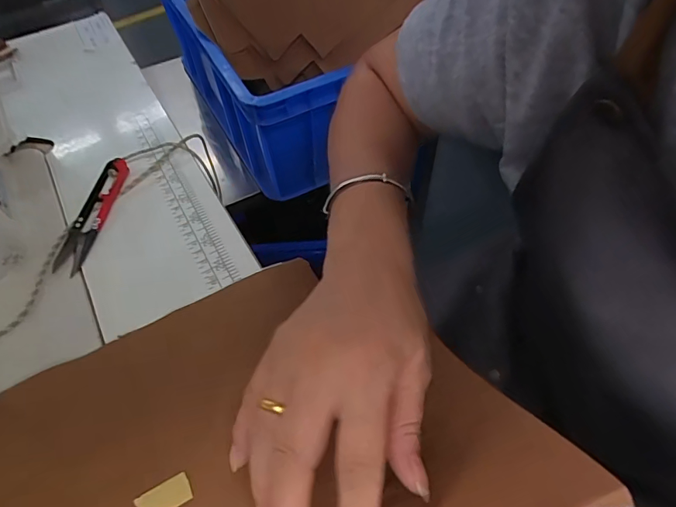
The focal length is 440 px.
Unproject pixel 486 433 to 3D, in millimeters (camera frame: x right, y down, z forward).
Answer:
(71, 87, 211)

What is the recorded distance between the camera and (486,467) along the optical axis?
0.643 ft

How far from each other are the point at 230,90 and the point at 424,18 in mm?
337

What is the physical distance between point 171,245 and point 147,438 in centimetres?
14.0

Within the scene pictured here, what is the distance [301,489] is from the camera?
0.19 metres

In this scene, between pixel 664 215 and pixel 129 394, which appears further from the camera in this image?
pixel 129 394

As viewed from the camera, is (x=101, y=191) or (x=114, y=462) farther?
(x=101, y=191)

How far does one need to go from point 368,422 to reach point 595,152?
177 millimetres

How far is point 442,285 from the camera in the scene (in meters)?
0.49

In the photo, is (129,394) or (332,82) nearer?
(129,394)

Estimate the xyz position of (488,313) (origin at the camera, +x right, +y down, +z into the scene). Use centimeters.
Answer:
(14.3, 5.7, 41.6)

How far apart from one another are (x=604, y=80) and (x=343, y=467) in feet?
0.70

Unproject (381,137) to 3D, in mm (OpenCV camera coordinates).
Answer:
(39, -105, 397)

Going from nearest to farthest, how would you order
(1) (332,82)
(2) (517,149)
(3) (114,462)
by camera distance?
(3) (114,462)
(2) (517,149)
(1) (332,82)

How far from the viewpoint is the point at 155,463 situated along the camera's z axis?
236 millimetres

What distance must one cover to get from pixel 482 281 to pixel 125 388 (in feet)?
1.11

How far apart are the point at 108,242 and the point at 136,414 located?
13.3cm

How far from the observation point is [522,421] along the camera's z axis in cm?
20.5

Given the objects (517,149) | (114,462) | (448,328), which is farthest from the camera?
(448,328)

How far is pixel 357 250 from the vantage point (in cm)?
26.2

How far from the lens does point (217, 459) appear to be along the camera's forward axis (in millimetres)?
235

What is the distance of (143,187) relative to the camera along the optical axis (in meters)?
0.36

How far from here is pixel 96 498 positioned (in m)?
0.23
